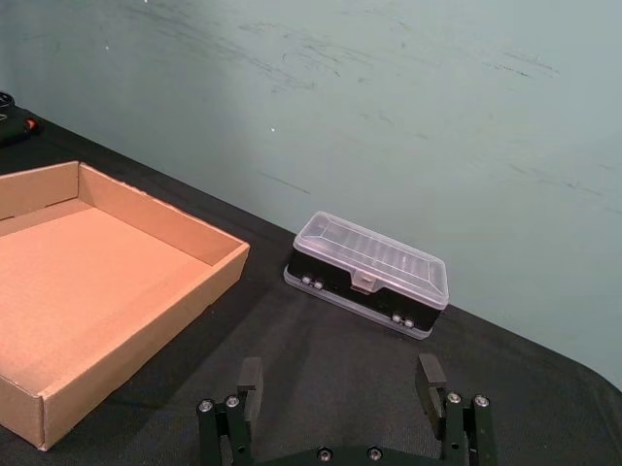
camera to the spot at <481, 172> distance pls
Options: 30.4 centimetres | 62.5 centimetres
62.5 centimetres
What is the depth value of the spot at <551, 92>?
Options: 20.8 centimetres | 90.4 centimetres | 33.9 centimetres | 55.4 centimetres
55.4 centimetres
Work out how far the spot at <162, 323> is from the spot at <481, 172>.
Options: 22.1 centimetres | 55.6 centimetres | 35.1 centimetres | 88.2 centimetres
55.6 centimetres
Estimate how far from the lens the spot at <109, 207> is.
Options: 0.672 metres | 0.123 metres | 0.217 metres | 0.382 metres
0.382 metres
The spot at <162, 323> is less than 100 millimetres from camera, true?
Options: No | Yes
No
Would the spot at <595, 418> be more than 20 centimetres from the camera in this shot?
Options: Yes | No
Yes
